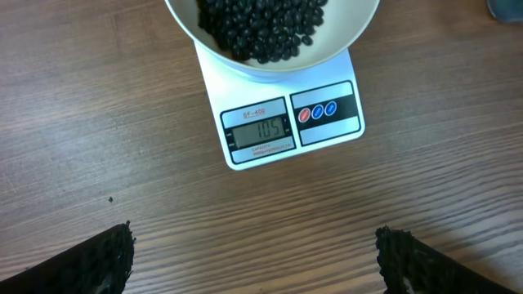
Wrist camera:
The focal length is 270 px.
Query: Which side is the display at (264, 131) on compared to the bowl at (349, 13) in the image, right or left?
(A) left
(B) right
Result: (A) left
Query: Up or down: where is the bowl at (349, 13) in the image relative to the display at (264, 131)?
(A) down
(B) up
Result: (B) up
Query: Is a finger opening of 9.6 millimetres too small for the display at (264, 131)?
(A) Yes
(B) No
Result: (A) Yes
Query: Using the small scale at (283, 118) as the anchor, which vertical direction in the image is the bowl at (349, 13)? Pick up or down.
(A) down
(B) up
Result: (B) up
